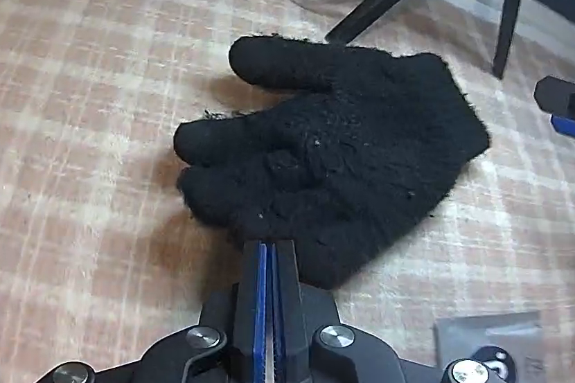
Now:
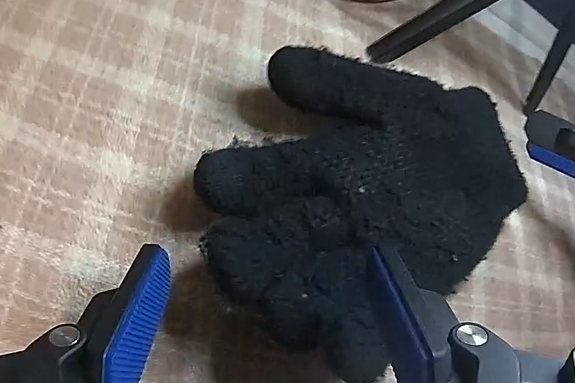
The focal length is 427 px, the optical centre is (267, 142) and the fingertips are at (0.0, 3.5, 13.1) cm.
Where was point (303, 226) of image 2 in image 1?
[266, 172]
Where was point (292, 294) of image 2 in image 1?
[252, 216]
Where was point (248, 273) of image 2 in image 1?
[216, 203]
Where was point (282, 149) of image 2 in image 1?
[248, 118]
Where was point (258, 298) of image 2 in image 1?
[224, 220]
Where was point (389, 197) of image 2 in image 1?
[344, 148]
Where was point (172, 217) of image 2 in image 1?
[162, 178]
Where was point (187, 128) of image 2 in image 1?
[171, 111]
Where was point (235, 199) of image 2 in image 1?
[207, 156]
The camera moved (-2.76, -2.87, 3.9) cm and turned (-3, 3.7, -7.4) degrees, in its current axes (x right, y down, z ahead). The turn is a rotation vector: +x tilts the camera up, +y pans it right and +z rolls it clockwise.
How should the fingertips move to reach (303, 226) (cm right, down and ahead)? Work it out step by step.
Match in image 1: (266, 172)
Lens distortion: small
Corrected for the turn = (266, 172) rotated by (3, -3.7, 7.4) degrees = (236, 148)
Disparity in y = 148 − 226 = -78 px
Pixels from centre = 148 − 142 = 6 px
Depth = (focal length × move down − pixels from centre × move ahead) / disparity = (427 × (-2.87) − 6 × 3.9) / (-78) = (-1225.49 − 23.4) / (-78) = -1248.89 / (-78) = 16.0 cm
Right of the camera = (x − centre x) × depth / focal length = (303 − 267) × 16.0 / 427 = 1.3 cm
Down from the camera = (y − centre y) × depth / focal length = (226 − 142) × 16.0 / 427 = 3.1 cm
From the fingertips = (right, down, depth) − fingertips = (1.3, 3.1, 16.0) − (0.0, 3.5, 13.1) = (1.3, -0.4, 2.9) cm
Between the fingers? no
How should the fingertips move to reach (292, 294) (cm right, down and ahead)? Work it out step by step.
Match in image 1: (252, 216)
Lens distortion: small
Corrected for the turn = (252, 216) rotated by (3, -3.7, 7.4) degrees = (217, 189)
Disparity in y = 189 − 294 = -105 px
Pixels from centre = 189 − 142 = 47 px
Depth = (focal length × move down − pixels from centre × move ahead) / disparity = (427 × (-2.87) − 47 × 3.9) / (-105) = (-1225.49 − 183.3) / (-105) = -1408.79 / (-105) = 13.4 cm
Right of the camera ≈ 0.8 cm
Down from the camera ≈ 5.0 cm
From the fingertips = (right, down, depth) − fingertips = (0.8, 5.0, 13.4) − (0.0, 3.5, 13.1) = (0.8, 1.5, 0.3) cm
Between the fingers? maybe
